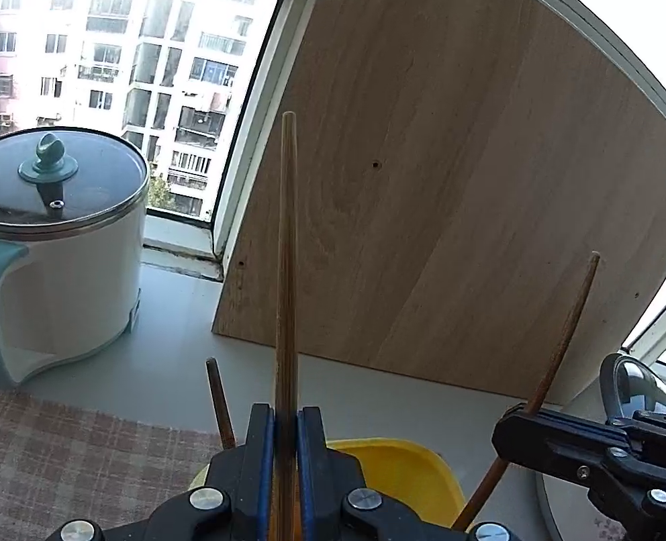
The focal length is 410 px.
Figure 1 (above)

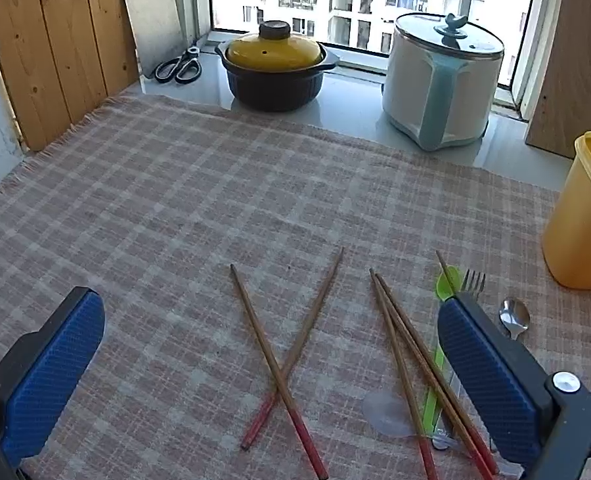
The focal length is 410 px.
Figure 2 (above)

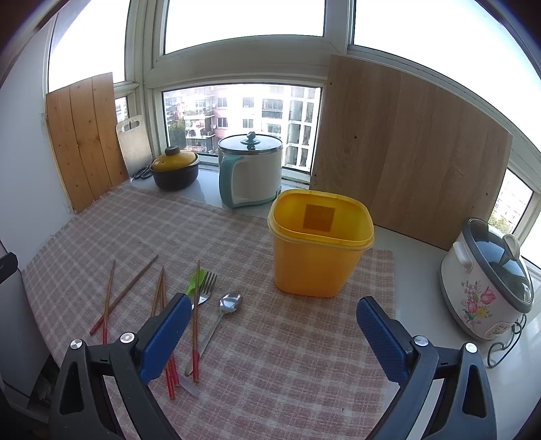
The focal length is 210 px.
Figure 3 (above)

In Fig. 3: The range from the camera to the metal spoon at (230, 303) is 32.0 cm.
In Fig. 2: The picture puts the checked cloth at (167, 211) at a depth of 44.3 cm.
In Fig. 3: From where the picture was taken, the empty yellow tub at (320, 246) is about 24.8 cm away.
